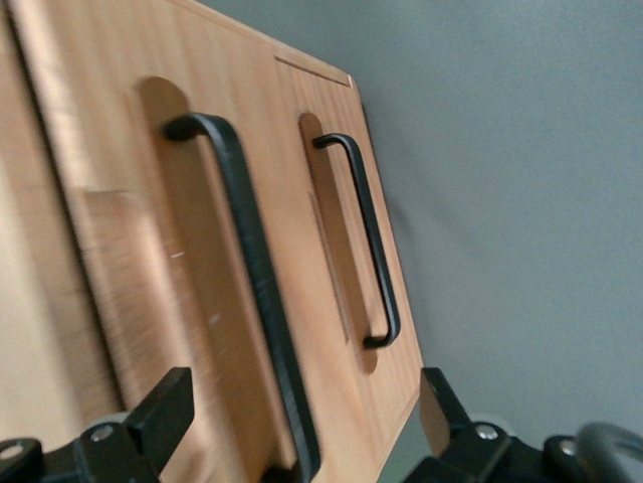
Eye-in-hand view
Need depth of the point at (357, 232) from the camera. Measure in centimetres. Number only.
33.7
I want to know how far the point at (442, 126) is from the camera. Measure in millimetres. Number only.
375
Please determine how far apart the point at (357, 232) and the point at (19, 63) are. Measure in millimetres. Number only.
248
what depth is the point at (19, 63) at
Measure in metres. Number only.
0.139
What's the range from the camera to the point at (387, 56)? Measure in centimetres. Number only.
38.8
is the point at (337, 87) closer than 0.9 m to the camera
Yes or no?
yes
